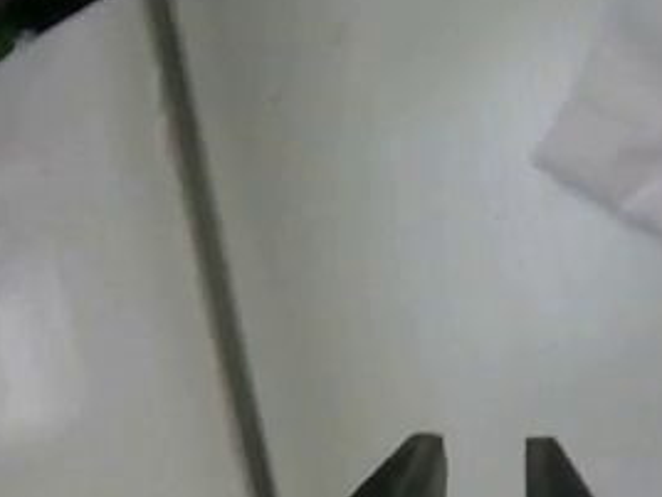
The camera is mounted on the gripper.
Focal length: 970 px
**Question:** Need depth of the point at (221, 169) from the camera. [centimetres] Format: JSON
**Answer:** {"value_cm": 45.1}

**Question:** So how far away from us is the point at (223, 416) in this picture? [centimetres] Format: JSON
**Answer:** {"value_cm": 44.2}

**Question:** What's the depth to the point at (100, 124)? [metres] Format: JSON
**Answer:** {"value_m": 0.490}

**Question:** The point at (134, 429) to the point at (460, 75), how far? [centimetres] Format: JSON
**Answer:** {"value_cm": 23.1}

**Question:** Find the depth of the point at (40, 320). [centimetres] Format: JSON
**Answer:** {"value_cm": 51.8}

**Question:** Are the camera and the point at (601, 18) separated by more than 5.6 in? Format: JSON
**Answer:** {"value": true}

